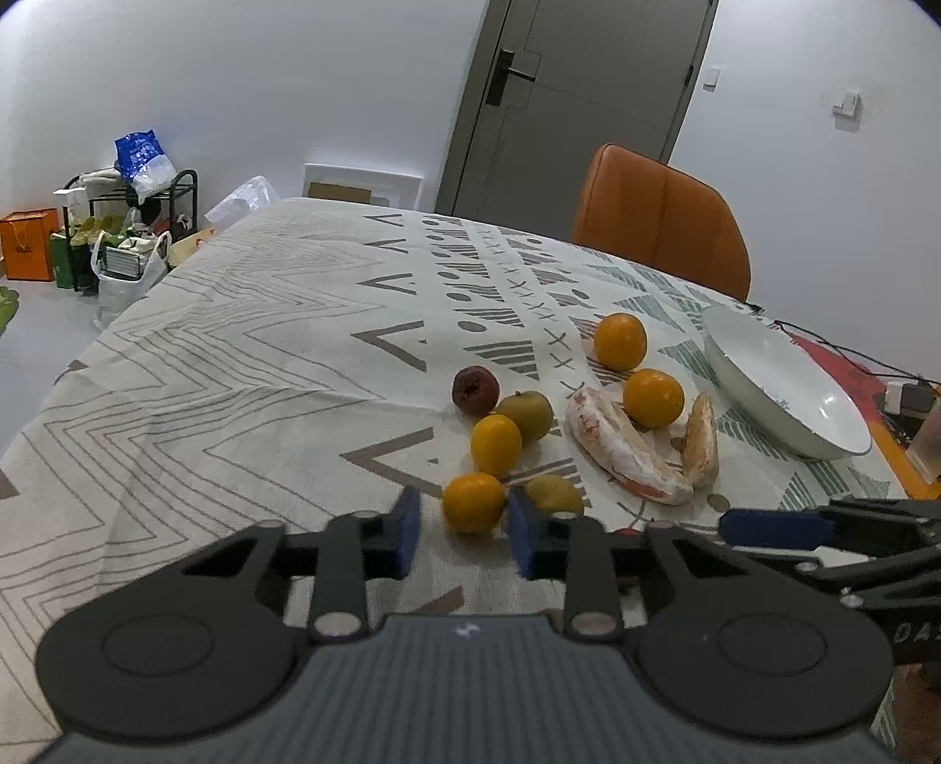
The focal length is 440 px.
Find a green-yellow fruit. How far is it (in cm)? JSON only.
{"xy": [530, 409], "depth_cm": 20.6}
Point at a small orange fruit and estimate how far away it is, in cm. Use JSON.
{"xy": [654, 399], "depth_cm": 23.7}
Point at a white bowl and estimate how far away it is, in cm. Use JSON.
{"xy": [779, 385], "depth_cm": 35.5}
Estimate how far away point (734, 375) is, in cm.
27.8
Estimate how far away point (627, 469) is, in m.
0.199
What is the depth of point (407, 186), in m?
1.508
